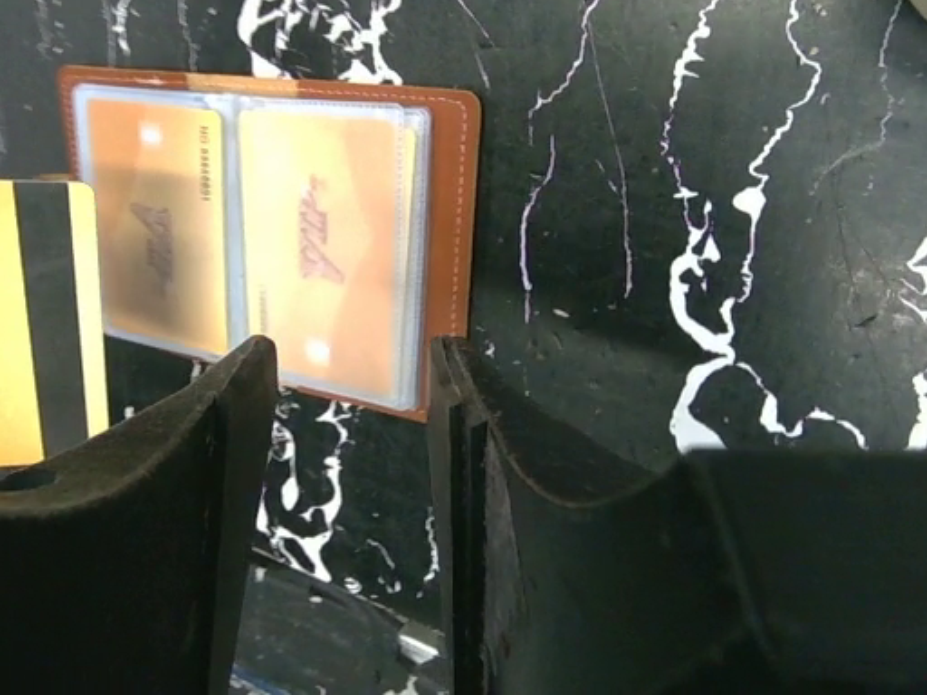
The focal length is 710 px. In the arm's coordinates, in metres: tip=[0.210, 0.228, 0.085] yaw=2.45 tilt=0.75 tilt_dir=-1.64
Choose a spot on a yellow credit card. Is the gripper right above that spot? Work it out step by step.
Yellow credit card: pixel (152, 156)
Where the gripper would land: (465, 267)
Error right in the image ~ -0.108 m
Error up in the image ~ 0.026 m
Image right, in the arm's axes = (cos(yaw), sin(yaw)) = (cos(2.45), sin(2.45)) = (-0.770, 0.638)
Image up, in the arm's axes = (-sin(yaw), cos(yaw)) = (-0.638, -0.770)
Move = error right * image right + error up * image up = -0.108 * (-0.770, 0.638) + 0.026 * (-0.638, -0.770) = (0.067, -0.089) m
New position = tip + move = (0.210, 0.228) + (0.067, -0.089) = (0.277, 0.139) m
Distance to move = sqrt(0.067**2 + (-0.089)**2) = 0.111 m
Lined up (within 0.02 m)? 0.111 >= 0.02, so no
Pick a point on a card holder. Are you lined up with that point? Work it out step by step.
Card holder: pixel (292, 210)
Where the gripper would land: (465, 267)
Error right in the image ~ -0.054 m
Error up in the image ~ 0.012 m
Image right, in the arm's axes = (cos(yaw), sin(yaw)) = (cos(2.45), sin(2.45)) = (-0.770, 0.638)
Image up, in the arm's axes = (-sin(yaw), cos(yaw)) = (-0.638, -0.770)
Move = error right * image right + error up * image up = -0.054 * (-0.770, 0.638) + 0.012 * (-0.638, -0.770) = (0.034, -0.044) m
New position = tip + move = (0.210, 0.228) + (0.034, -0.044) = (0.244, 0.184) m
Distance to move = sqrt(0.034**2 + (-0.044)**2) = 0.056 m
Lined up (within 0.02 m)? 0.056 >= 0.02, so no
